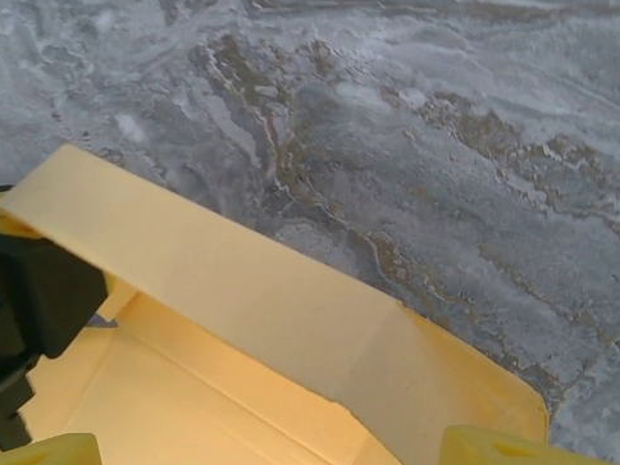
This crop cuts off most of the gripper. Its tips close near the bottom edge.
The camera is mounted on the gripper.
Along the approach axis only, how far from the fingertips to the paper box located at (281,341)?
The paper box located at (281,341) is 48 mm ahead.
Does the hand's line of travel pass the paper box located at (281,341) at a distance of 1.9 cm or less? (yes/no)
Yes.
